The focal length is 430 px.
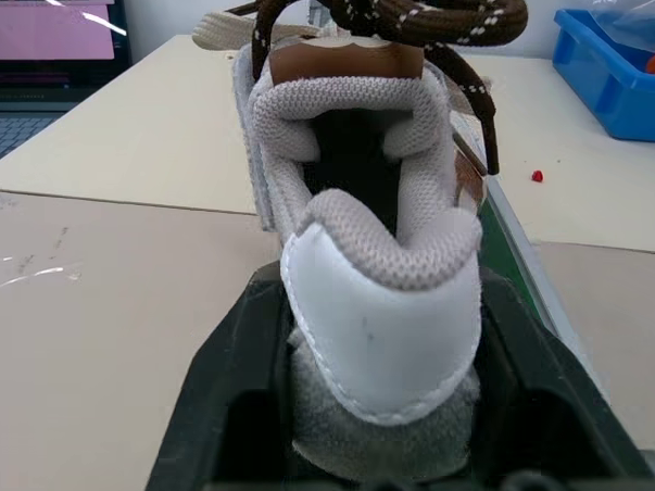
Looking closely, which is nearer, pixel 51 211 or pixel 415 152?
pixel 415 152

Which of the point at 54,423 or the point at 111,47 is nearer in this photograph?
the point at 54,423

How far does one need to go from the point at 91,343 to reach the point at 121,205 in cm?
11.6

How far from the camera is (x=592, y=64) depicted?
1.361ft

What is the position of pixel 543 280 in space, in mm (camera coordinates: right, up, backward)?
(74, -12, -145)

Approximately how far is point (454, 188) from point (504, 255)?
81 millimetres

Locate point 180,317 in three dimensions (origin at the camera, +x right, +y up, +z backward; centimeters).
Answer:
(-7.3, -3.6, -21.4)

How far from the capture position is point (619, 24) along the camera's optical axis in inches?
17.73

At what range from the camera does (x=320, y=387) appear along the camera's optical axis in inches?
2.37

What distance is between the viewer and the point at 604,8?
45.5 centimetres

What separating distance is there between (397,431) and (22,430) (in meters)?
0.174

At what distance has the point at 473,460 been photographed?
2.51 inches

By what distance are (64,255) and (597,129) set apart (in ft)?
1.469

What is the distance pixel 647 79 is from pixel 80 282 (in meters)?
0.434

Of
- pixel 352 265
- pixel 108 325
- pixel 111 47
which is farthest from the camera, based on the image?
pixel 111 47

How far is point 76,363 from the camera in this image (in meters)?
0.191

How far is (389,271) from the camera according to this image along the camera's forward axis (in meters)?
0.055

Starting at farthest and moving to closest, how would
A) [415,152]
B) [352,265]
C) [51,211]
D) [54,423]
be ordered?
[51,211]
[54,423]
[415,152]
[352,265]

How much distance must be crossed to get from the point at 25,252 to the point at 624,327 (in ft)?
1.094

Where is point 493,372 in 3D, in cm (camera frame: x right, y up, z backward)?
(2.4, -1.8, -6.1)

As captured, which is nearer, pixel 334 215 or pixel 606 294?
pixel 334 215

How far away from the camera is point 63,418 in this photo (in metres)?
0.170

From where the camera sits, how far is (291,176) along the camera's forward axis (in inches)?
3.29
